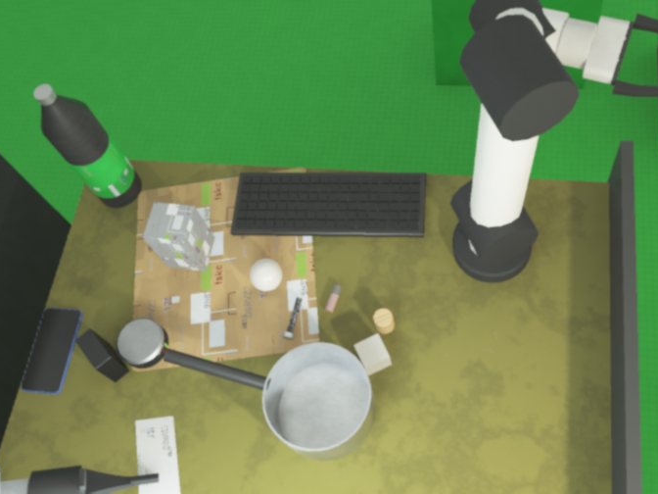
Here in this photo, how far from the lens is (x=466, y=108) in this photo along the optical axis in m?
2.52

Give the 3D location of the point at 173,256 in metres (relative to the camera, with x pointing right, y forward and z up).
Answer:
(-0.276, 1.373, -0.016)

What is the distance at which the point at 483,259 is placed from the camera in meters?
1.22

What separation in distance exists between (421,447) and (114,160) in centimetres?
74.2

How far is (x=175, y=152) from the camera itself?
2629 mm

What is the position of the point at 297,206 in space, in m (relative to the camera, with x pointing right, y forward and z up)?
(-0.059, 1.426, 0.076)

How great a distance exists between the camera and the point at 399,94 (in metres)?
2.59

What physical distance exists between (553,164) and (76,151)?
1552 mm

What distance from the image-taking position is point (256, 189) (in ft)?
4.76

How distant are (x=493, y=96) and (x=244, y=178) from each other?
2.213ft

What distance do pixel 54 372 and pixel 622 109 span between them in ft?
6.22

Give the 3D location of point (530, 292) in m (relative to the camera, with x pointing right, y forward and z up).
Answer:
(0.344, 1.297, -0.078)

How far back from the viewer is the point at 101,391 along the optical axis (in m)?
1.34

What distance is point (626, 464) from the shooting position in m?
1.04

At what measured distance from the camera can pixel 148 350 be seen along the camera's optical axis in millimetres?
1324

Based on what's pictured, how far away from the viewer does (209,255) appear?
141.9 cm

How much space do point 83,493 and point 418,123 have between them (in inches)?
73.46
